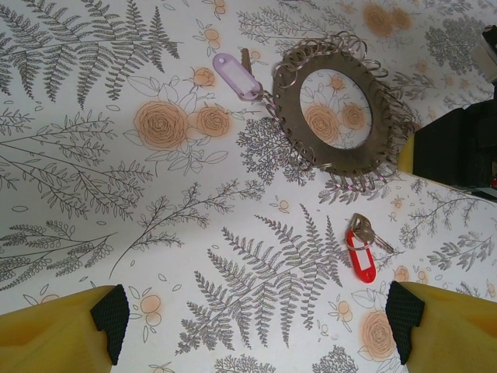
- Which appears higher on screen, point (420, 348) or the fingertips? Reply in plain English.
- In the picture, the fingertips appear higher than point (420, 348).
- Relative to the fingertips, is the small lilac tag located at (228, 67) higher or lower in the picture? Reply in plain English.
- In the picture, the small lilac tag located at (228, 67) appears higher than the fingertips.
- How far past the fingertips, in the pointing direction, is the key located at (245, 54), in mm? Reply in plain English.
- The forward distance from the fingertips along the gripper's pointing direction to the key located at (245, 54) is 230 mm.
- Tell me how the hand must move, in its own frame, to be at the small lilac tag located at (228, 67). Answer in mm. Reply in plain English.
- The hand-frame displacement from the fingertips to the small lilac tag located at (228, 67) is 22 mm to the left, 50 mm up and 213 mm forward.
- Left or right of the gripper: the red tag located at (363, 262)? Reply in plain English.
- For alignment with the red tag located at (363, 262), the direction of travel is right.
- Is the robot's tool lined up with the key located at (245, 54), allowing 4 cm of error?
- no
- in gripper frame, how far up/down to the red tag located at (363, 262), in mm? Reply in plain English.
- The up/down offset of the red tag located at (363, 262) from the tool axis, in the tool frame, is 105 mm down.
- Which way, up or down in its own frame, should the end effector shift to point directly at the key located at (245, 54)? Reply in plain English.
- In gripper coordinates, pointing straight at the key located at (245, 54) requires the gripper to move up.
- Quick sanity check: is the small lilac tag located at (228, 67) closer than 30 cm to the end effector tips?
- yes
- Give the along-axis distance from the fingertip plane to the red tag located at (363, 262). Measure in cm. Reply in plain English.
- Along where the gripper points, the separation between its tips and the red tag located at (363, 262) is 14.3 cm.
